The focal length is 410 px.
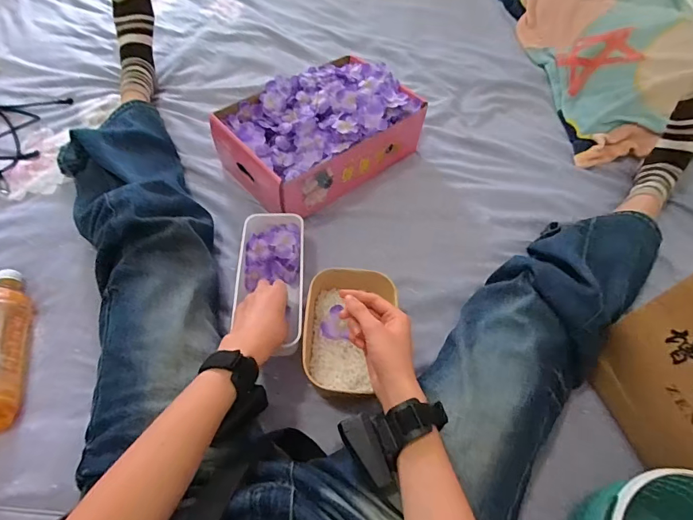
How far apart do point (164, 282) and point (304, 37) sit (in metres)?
0.76

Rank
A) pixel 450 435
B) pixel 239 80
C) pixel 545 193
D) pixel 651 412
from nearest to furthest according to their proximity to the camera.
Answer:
1. pixel 450 435
2. pixel 651 412
3. pixel 545 193
4. pixel 239 80

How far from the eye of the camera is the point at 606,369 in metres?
0.55

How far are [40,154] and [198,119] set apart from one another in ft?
0.95

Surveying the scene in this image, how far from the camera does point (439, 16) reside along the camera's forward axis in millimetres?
1115

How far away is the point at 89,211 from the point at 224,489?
1.421 ft

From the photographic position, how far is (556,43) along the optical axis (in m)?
0.98

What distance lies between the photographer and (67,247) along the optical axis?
610mm

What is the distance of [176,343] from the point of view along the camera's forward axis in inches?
18.30

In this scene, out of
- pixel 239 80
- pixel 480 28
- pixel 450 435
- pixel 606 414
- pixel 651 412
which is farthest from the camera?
pixel 480 28

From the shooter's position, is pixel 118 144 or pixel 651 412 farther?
pixel 118 144

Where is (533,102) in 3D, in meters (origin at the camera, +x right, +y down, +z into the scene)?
(0.402, -0.340, 0.906)

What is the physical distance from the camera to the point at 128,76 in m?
0.78

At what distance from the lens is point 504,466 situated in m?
0.43

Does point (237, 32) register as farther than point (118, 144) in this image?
Yes

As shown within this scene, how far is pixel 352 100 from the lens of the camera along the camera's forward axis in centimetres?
67.6

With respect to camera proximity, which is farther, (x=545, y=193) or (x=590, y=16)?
(x=590, y=16)

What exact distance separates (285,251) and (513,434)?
381mm

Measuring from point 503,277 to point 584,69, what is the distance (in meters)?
0.60

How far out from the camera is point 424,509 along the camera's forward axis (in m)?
0.36

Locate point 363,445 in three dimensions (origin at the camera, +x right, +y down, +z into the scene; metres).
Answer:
(0.016, 0.184, 0.410)

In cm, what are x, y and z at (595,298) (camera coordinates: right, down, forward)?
(30.2, 4.6, 51.3)

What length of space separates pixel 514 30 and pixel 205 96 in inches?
30.50
